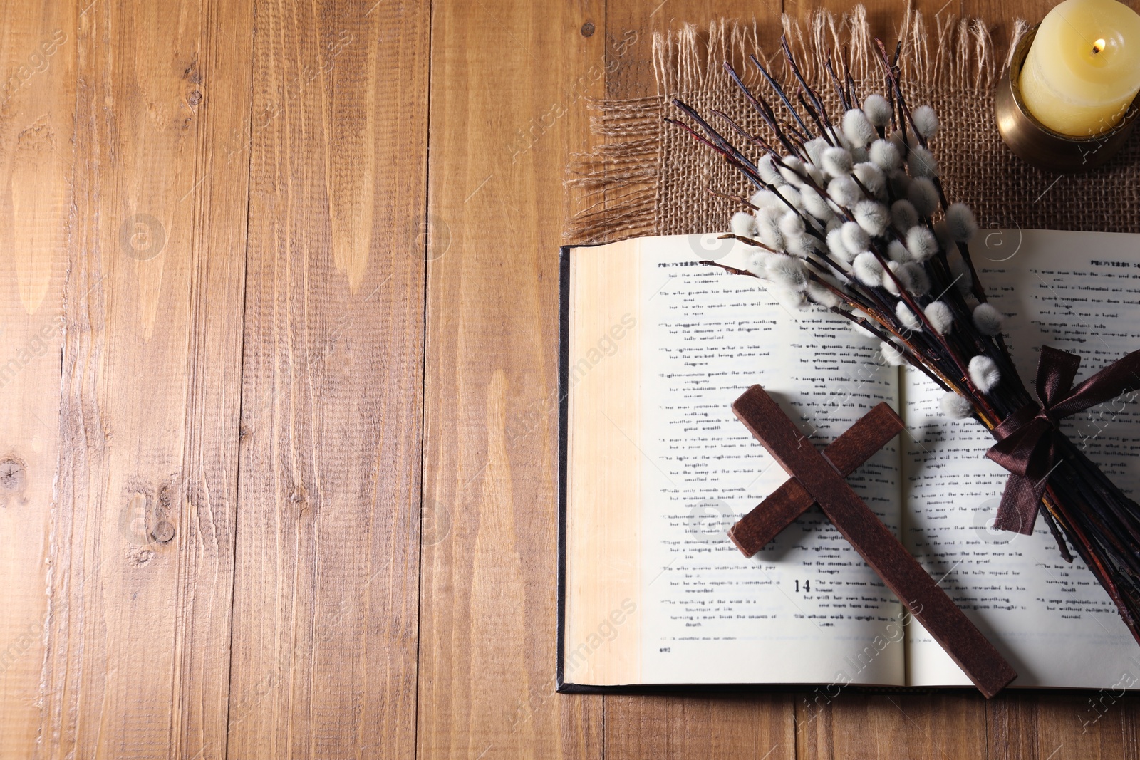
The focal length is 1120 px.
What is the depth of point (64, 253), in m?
0.595
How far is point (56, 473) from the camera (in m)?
0.577
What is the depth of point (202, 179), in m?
0.596
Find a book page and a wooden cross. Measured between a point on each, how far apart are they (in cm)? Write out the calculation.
Book page: pixel (734, 475), depth ≈ 52.6 cm
Wooden cross: pixel (858, 524), depth ≈ 50.8 cm
Offset across the image ≈ 5.7 cm
Depth offset = 52.6 - 50.8 = 1.8 cm
Total distance = √(offset across the image² + depth offset²) = √(5.7² + 1.8²) = 6.0 cm
